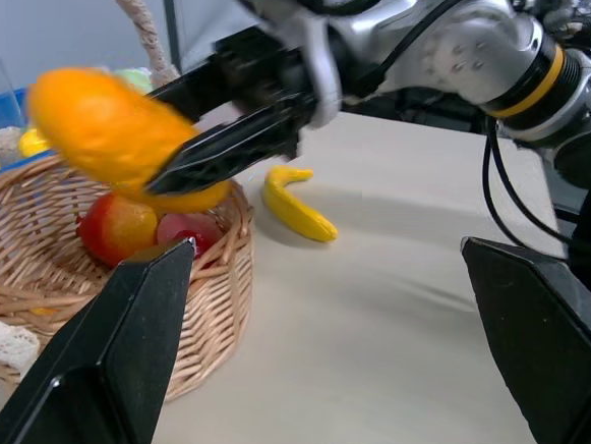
Depth of the red-orange fruit at (x=119, y=228) from the viewer?
Answer: 318 millimetres
Between pixel (x=321, y=59) and the red-orange fruit at (x=119, y=228), how far is it?
Answer: 210 millimetres
I need to know if pixel (x=571, y=85) is closer than 530 millimetres to the camera. True or false?
Answer: True
How far is pixel (x=153, y=383) from me, looking through this camera?
Answer: 74 millimetres
Say which is nearer to the lens: pixel (x=500, y=350) or pixel (x=171, y=129).
Answer: Pixel (x=500, y=350)
How far would I have to move to get from pixel (x=571, y=85) to pixel (x=500, y=350) in a straight line?
Answer: 236 millimetres
I want to know how far pixel (x=171, y=129) is from pixel (x=153, y=383).
Answer: 137 millimetres
